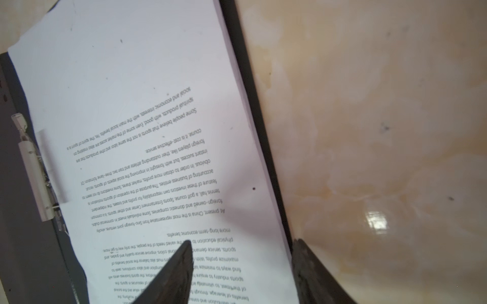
### Would advancing the gripper 8 cm along its pointing direction leave the fingertips short of the point level with the folder at 240,52?
Options: No | Yes
No

### Should the gripper move down or up in the image if it needs to close in on the folder at 240,52?
Options: down | up
up

